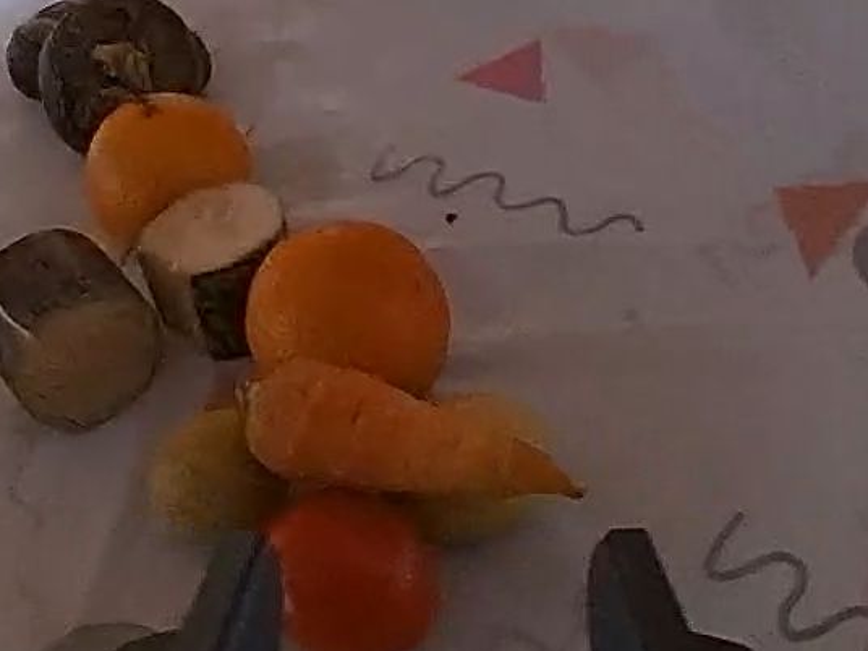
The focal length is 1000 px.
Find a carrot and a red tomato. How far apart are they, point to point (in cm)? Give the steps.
Carrot: pixel (399, 439), depth ~ 15.4 cm
Red tomato: pixel (358, 572), depth ~ 15.2 cm
Gap in the image plane ~ 2.2 cm
Depth gap = 15.4 - 15.2 = 0.2 cm
Straight-line distance = sqrt(gap in the image plane**2 + depth gap**2) = sqrt(2.2**2 + 0.2**2) = 2.2 cm
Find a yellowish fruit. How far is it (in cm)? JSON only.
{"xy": [204, 475], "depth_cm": 17.0}
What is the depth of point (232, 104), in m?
0.278
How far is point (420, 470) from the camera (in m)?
0.153
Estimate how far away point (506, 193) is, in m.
0.234
